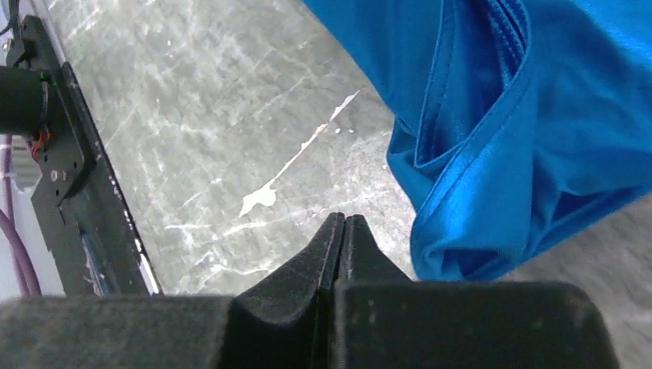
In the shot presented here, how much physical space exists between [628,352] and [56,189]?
45.3cm

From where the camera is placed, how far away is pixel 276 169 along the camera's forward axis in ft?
0.887

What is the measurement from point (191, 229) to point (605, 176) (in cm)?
26.2

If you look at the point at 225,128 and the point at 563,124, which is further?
the point at 225,128

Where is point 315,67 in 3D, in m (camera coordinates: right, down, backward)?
(-0.005, -0.068, -0.252)

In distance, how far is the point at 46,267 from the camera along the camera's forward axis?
0.447 meters

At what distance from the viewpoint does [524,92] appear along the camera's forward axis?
0.137 m

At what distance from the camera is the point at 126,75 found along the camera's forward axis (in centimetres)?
37.2

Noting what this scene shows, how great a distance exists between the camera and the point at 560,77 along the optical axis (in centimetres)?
17.0

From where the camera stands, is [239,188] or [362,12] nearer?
[362,12]

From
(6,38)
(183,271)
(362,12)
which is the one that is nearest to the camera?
(362,12)

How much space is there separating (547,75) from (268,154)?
0.543 feet

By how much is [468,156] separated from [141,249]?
29.6 centimetres

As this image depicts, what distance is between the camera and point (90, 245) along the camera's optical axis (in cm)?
39.5

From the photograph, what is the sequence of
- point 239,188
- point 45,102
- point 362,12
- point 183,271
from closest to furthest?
point 362,12, point 239,188, point 183,271, point 45,102

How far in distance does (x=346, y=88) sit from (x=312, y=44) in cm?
3.7

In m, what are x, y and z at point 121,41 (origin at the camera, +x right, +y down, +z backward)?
(-0.171, -0.121, -0.376)

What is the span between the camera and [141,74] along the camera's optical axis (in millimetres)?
358

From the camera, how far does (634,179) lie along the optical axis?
0.149 m

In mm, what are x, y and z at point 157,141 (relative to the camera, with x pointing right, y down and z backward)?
(-128, -34, -345)

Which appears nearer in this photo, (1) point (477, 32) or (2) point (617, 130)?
(2) point (617, 130)

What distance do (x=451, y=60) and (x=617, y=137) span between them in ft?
0.234

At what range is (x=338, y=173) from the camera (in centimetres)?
24.2
